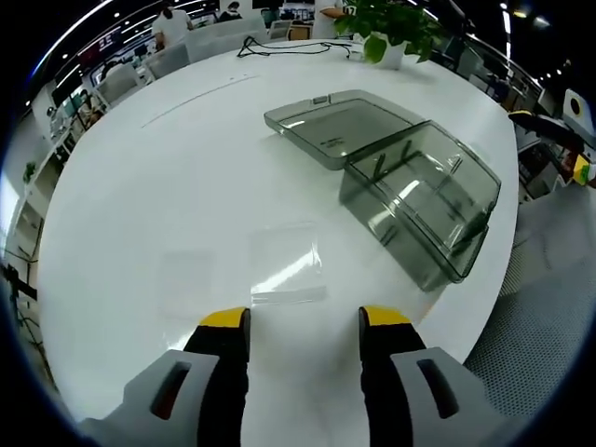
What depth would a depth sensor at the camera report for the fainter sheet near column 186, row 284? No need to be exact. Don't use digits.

Thirteen centimetres

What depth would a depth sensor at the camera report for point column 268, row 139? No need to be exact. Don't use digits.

Twenty-one centimetres

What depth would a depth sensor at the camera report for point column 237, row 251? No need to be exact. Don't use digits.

Fourteen centimetres

